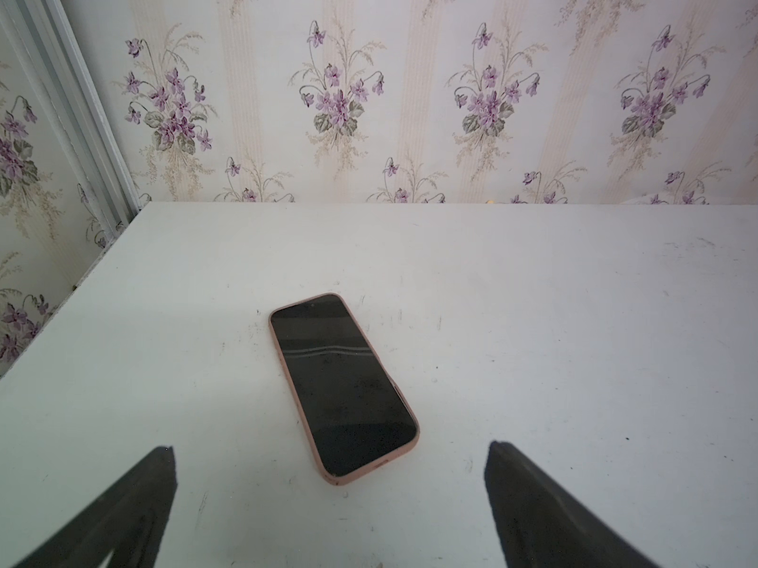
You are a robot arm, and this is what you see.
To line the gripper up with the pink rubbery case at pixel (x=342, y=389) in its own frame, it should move 0.006 meters right and 0.090 meters down.
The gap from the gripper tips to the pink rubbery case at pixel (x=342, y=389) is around 0.149 meters.
